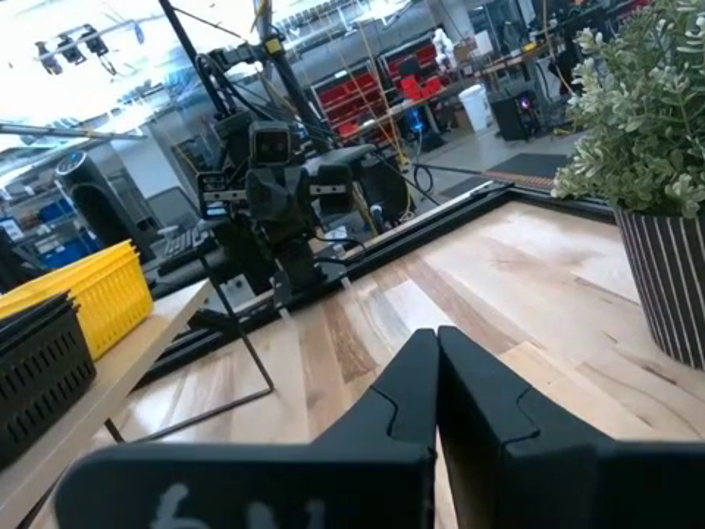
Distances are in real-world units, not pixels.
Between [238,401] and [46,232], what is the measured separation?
15.396 feet

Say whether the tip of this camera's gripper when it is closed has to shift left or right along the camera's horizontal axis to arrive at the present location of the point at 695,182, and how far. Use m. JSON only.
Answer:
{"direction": "right", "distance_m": 0.162}

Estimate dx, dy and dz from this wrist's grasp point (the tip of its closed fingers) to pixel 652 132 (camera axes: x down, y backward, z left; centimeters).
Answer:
(-9.2, -14.1, -14.6)

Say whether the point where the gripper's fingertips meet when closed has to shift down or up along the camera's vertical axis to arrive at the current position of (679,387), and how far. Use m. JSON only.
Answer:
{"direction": "down", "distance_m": 0.060}

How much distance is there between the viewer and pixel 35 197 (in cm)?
439.2

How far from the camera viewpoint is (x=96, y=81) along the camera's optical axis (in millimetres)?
4336

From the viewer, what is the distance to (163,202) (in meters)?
4.308

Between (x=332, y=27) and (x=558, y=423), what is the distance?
15.853 feet

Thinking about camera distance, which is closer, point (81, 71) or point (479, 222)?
point (479, 222)

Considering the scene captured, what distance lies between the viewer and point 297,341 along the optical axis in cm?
63.6

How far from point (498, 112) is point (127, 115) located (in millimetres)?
3478

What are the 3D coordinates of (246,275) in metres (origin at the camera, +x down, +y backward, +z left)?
(0.026, -1.162, 0.250)

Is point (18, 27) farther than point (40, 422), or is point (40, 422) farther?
point (18, 27)

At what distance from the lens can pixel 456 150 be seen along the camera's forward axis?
4.922 metres

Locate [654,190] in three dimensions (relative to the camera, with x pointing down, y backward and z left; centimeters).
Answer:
(-4.2, -25.7, -17.2)

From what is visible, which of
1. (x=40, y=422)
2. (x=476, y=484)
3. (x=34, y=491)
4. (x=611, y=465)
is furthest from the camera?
(x=40, y=422)

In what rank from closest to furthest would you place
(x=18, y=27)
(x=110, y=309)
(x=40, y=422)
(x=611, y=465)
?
(x=611, y=465) < (x=40, y=422) < (x=110, y=309) < (x=18, y=27)

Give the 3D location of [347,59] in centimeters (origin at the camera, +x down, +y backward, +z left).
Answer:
(-190.4, -445.6, 3.8)

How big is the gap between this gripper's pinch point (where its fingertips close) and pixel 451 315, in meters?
0.414

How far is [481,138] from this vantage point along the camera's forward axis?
5.013 m

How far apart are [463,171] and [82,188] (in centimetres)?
333.3

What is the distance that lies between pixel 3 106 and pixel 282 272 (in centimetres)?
453.2

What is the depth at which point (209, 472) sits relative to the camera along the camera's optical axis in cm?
3.5

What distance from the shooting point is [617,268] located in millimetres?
445

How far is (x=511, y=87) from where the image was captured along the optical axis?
4500 millimetres

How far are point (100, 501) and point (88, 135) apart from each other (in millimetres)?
5067

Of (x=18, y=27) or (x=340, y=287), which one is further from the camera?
(x=18, y=27)
